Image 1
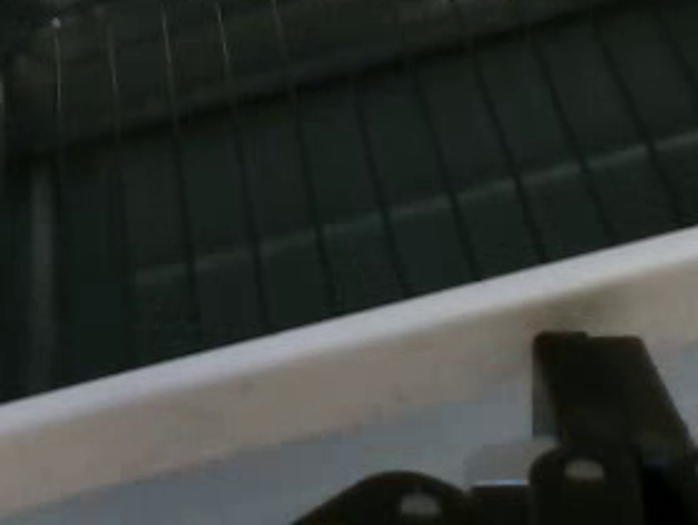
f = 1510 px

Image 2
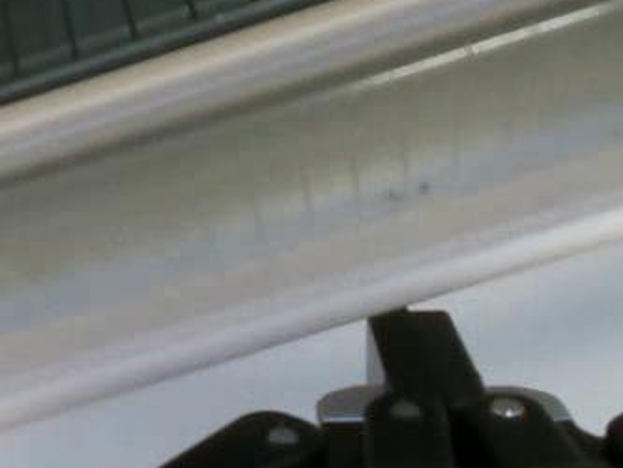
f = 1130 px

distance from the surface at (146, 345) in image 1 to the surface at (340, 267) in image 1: 3 inches
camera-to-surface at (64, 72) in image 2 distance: 16 inches
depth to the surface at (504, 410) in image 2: 6 inches
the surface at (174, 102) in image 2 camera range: 15 inches
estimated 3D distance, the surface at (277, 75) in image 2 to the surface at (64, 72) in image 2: 3 inches
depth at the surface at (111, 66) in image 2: 16 inches
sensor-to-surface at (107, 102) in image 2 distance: 15 inches
